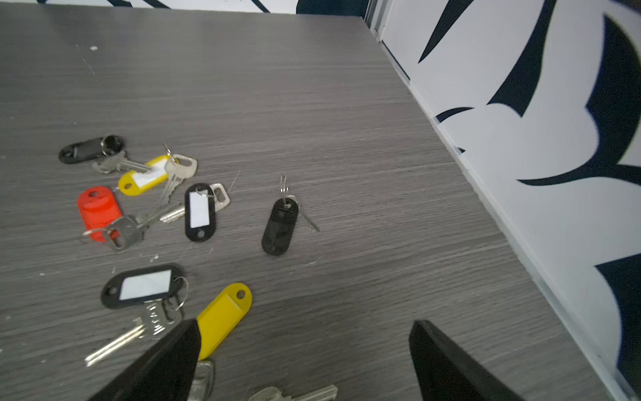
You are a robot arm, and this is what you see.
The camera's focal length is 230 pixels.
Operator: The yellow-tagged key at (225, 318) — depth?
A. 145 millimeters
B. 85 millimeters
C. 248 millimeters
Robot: A
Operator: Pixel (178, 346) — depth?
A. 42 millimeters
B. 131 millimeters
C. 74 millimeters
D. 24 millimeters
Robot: C
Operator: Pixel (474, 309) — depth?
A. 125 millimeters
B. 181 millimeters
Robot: B
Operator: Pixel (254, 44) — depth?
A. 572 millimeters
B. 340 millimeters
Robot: B
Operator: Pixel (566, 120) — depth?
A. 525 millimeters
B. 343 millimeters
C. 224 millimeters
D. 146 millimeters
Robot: C
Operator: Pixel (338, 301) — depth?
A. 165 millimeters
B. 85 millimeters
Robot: A
